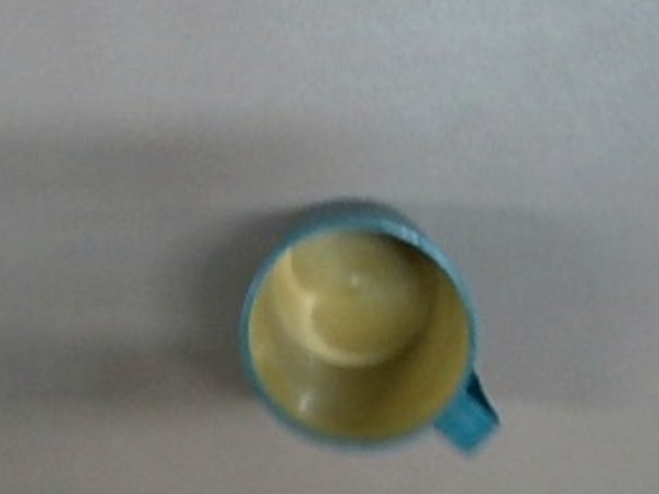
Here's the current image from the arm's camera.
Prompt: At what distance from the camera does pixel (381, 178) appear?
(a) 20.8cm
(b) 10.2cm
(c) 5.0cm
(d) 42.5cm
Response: d

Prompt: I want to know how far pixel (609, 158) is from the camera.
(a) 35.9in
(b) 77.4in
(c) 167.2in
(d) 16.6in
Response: d

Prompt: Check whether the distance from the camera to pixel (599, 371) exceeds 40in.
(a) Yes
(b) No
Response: b

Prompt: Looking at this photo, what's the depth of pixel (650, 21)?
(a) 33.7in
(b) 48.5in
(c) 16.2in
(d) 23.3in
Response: c

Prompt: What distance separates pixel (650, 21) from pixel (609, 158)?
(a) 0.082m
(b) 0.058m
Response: b

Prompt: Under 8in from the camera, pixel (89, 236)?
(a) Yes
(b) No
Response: b

